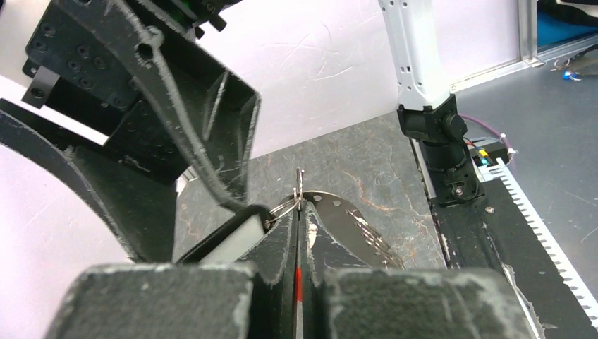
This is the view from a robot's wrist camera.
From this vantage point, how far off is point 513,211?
The camera is 431 millimeters from point 513,211.
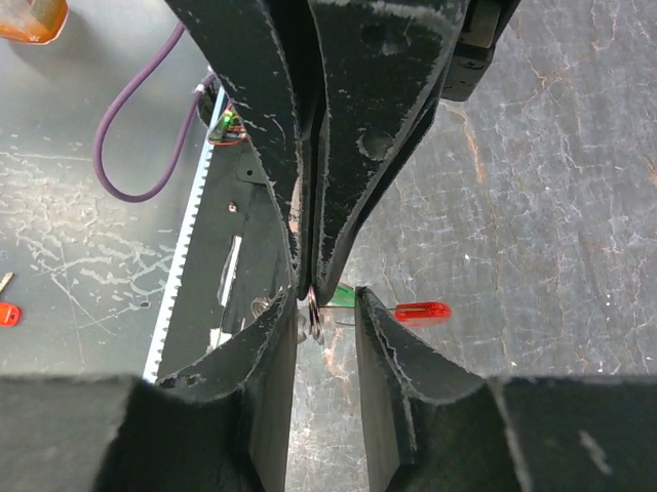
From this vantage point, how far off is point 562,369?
The camera is 393 millimeters from point 562,369.
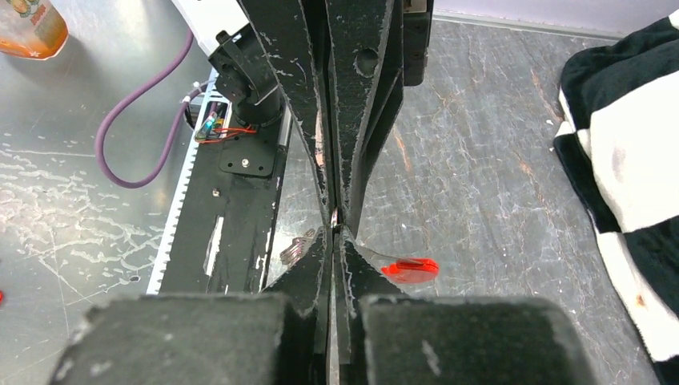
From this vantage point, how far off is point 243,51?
The camera is 346 millimeters from point 243,51.
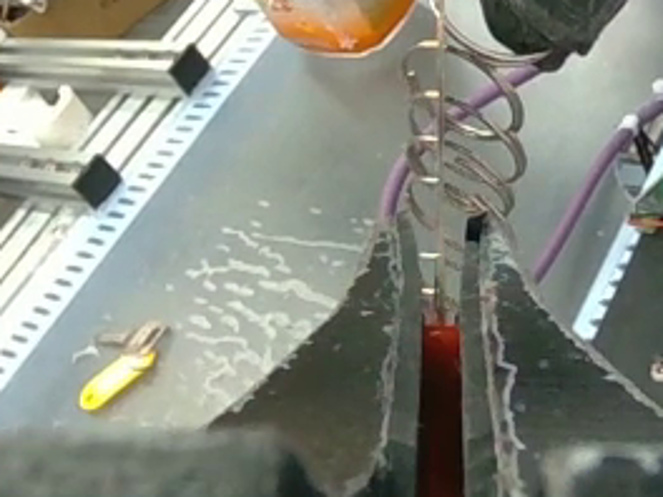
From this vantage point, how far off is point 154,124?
The camera is 786 millimeters from point 154,124.
